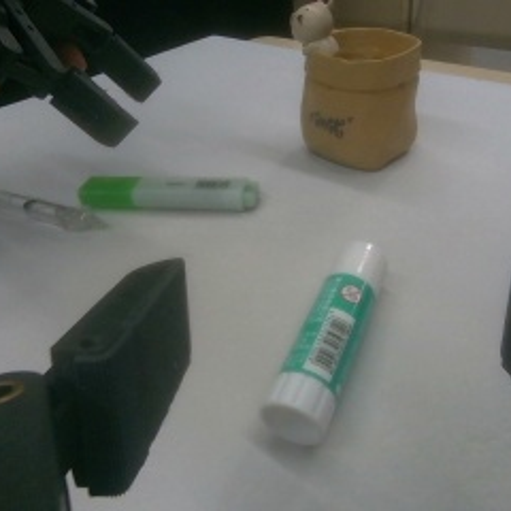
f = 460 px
Before I do anything, I need to know how wide the glossy cylindrical glue stick is. -> 24 mm
